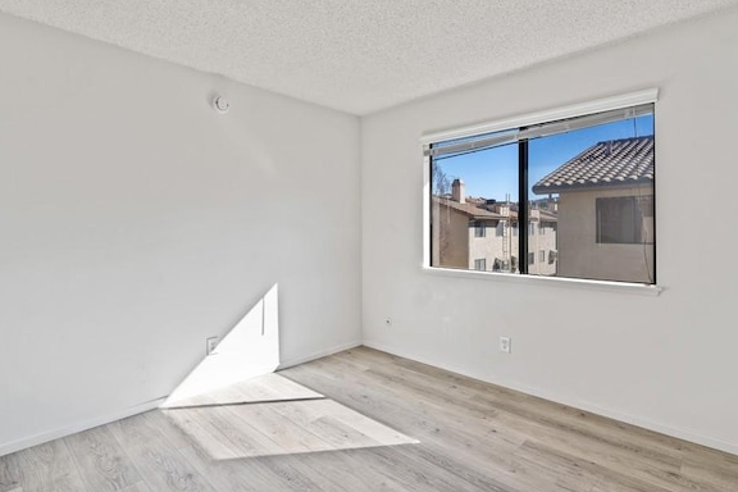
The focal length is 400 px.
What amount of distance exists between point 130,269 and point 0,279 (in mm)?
613

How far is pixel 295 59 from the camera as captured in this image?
2.75 m

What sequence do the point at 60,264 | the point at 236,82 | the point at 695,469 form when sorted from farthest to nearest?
the point at 236,82 → the point at 60,264 → the point at 695,469

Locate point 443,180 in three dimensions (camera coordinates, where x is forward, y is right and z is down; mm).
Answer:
(3586, 686, -602)

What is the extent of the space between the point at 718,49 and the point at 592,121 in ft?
2.27

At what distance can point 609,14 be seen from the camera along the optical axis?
2116 mm

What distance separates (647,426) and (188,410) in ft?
9.71

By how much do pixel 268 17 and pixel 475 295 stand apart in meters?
2.44

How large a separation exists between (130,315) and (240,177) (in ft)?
4.14

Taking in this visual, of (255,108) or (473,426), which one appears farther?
(255,108)

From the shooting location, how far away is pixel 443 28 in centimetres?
230

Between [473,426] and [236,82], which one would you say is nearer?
[473,426]

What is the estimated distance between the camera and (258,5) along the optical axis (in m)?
2.09

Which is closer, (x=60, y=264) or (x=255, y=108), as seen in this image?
(x=60, y=264)

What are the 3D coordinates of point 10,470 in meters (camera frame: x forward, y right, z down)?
(2.14, -1.84, 1.15)

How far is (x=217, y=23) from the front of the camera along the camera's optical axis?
2.27 metres

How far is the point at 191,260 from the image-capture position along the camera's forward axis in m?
2.97

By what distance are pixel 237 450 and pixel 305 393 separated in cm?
78

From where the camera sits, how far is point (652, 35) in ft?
7.55

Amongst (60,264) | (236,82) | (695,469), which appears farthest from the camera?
(236,82)

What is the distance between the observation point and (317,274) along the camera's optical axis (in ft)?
12.5

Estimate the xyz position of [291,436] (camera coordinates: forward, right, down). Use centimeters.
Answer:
(244, -46, 114)

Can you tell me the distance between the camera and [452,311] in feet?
11.2
